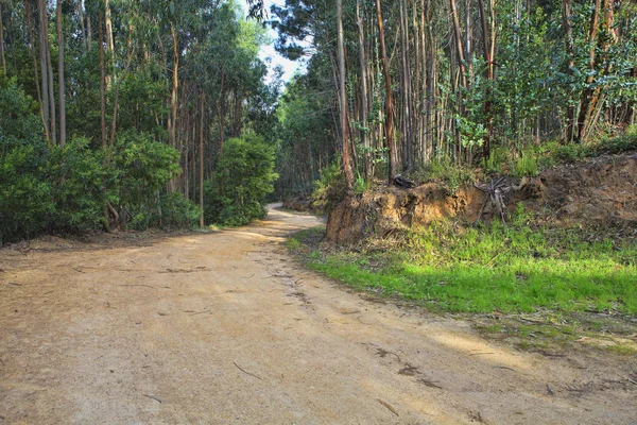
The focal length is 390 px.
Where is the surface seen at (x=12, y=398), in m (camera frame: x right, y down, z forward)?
(-2.22, 1.35, 2.79)

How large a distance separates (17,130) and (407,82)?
38.3 feet

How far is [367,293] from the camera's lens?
6.59 meters

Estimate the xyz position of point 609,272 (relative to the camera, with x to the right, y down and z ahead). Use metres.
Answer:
(4.47, 0.92, 5.91)

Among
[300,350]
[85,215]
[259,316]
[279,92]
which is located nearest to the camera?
[300,350]

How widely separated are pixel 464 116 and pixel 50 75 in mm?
12913

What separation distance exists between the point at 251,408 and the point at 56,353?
2.19m

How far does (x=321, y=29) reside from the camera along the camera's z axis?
66.8 feet

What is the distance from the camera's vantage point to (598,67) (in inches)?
360

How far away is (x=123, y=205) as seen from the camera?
50.1 ft

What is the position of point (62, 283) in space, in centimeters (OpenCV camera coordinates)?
(-433, 119, 650)

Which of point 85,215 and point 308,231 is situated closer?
point 85,215

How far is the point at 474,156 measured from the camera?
437 inches

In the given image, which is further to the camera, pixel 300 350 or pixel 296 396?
pixel 300 350

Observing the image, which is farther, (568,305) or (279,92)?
(279,92)

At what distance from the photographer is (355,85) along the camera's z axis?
2169 centimetres

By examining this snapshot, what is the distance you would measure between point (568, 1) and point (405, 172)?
252 inches

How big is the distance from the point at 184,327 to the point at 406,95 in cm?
1110

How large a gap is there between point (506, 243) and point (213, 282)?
6105 millimetres

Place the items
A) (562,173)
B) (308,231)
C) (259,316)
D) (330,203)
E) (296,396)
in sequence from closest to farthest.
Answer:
(296,396) → (259,316) → (562,173) → (330,203) → (308,231)

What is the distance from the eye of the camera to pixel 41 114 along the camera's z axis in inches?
504

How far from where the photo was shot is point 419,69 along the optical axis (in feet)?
50.5

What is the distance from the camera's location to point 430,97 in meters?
14.1
